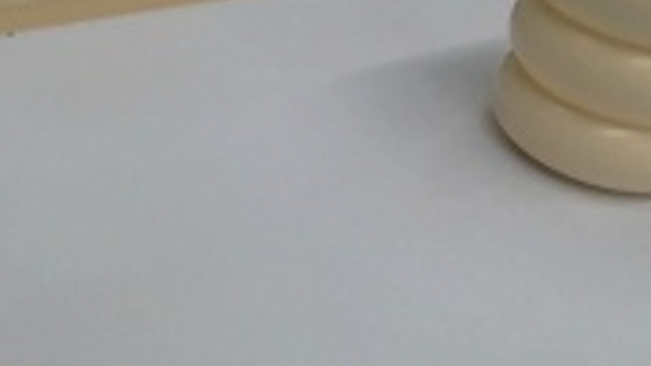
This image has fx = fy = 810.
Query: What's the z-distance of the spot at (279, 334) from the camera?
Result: roughly 25.3 cm
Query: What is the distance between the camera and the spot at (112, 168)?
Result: roughly 30.8 cm
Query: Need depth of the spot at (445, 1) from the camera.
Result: roughly 48.1 cm
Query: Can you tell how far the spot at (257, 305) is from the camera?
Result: roughly 26.2 cm
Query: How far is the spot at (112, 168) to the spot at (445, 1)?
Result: roughly 25.4 cm
